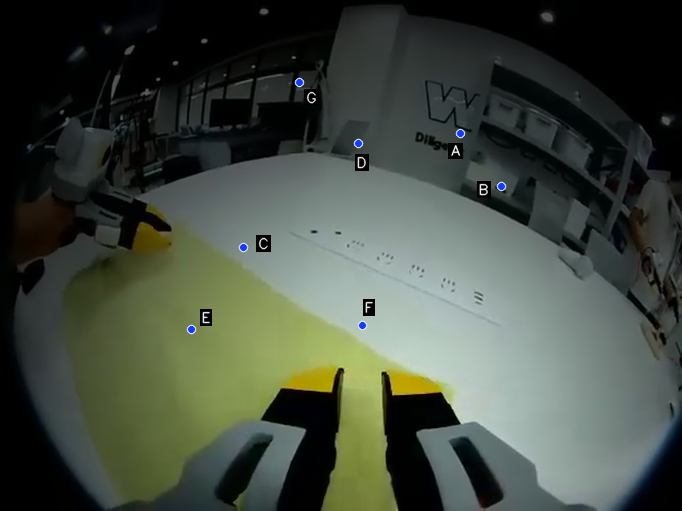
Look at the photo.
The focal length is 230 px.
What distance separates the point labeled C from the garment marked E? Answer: 0.4 ft
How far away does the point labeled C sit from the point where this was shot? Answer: 0.8 ft
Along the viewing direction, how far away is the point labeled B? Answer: 5.1 ft
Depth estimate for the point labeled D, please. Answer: 5.7 ft
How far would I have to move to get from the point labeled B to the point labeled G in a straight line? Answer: 10.4 ft
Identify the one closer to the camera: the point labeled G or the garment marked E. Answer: the garment marked E
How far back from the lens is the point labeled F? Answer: 0.6 ft
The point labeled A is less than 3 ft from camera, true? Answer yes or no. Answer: no
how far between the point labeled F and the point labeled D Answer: 6.3 ft
